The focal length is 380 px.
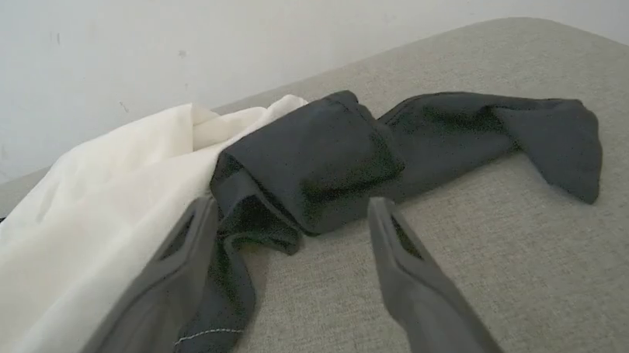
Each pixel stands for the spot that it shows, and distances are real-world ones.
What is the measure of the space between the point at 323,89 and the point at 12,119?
497mm

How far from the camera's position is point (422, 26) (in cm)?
56.0

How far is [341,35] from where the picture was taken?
549 millimetres

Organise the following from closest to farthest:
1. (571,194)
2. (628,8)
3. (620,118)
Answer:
(571,194) → (620,118) → (628,8)

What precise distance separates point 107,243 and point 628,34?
31.07 inches

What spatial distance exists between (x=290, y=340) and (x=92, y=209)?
13.9 cm

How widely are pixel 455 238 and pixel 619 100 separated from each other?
17.2 centimetres

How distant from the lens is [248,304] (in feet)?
0.664

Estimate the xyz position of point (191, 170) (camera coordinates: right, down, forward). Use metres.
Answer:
(-0.072, -0.004, 0.219)

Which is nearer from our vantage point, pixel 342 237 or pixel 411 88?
pixel 342 237

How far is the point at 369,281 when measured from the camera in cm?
20.2

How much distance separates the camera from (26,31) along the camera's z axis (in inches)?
18.75

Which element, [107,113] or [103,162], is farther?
[107,113]

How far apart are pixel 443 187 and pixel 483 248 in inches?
1.87

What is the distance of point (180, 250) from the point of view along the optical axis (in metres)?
0.087

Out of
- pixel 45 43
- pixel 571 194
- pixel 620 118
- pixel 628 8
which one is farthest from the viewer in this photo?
pixel 628 8

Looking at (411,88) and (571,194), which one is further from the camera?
(411,88)

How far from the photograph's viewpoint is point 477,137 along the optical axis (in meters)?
0.243

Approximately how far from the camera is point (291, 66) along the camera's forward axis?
565 mm

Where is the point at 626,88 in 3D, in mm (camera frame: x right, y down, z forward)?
(224, -64, 278)

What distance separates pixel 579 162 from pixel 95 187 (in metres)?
0.286

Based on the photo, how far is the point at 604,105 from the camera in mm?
266

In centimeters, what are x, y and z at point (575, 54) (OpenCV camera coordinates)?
(22.4, -10.5, 33.0)
